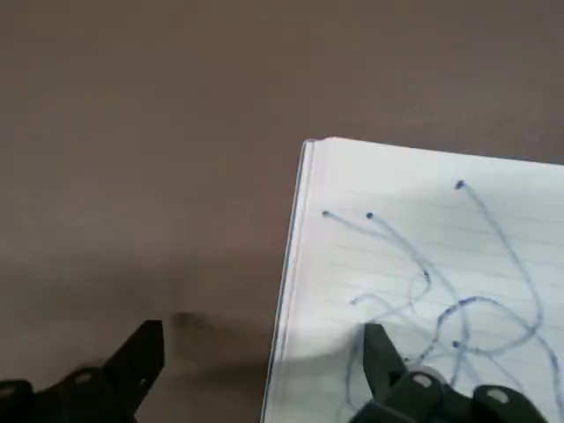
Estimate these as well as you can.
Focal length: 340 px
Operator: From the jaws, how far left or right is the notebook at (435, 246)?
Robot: 7.2 cm right
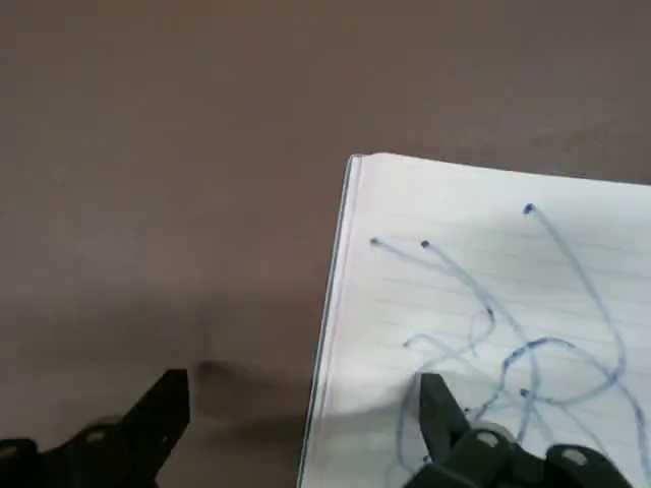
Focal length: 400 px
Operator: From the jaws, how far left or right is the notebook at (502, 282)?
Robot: 7.2 cm right
